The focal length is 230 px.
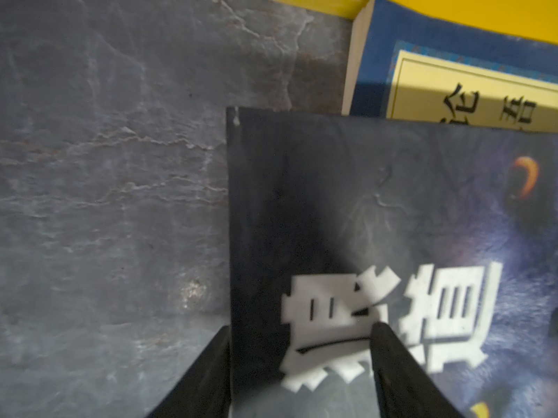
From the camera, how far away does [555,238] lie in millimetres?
88

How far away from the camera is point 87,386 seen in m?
0.114

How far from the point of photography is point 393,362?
7.1 cm

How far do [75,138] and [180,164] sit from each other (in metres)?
0.037

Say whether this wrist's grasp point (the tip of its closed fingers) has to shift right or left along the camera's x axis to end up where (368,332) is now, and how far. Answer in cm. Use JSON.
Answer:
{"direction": "right", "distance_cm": 2.4}

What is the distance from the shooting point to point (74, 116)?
9.2 centimetres

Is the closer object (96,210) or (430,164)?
(430,164)

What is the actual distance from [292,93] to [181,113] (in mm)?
44

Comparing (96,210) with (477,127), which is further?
(96,210)

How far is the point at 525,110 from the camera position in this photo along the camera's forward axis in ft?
0.289

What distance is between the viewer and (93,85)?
0.297 feet

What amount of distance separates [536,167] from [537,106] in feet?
0.086

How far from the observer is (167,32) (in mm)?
88

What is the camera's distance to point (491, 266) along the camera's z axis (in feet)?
0.283

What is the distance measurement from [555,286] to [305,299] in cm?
11.1

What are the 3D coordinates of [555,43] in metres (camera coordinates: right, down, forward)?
(0.114, -0.064, 0.086)

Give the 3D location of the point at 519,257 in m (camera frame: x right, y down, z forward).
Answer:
(0.097, 0.018, 0.087)

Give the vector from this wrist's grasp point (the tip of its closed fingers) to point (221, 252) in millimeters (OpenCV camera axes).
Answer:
(-33, -31, 11)

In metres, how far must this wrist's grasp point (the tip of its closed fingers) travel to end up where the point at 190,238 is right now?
0.060

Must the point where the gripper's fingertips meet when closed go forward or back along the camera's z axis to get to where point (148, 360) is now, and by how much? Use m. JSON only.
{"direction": "forward", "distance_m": 0.019}

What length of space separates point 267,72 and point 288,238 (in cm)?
6.2

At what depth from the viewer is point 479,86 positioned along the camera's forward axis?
84 millimetres

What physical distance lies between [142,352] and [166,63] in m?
0.115

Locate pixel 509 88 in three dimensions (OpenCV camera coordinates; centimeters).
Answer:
(9.2, -4.5, 8.5)
